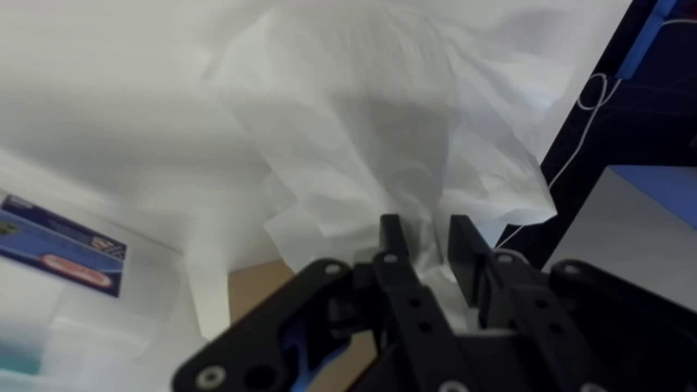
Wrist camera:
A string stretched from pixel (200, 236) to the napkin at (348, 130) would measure 118 mm.
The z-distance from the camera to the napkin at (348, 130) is 182 mm.
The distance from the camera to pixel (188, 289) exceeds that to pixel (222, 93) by 71 mm.
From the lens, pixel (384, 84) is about 188 mm away.
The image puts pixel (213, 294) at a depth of 270 mm.
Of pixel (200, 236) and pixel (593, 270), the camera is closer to pixel (593, 270).
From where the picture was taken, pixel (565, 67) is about 238 mm away.
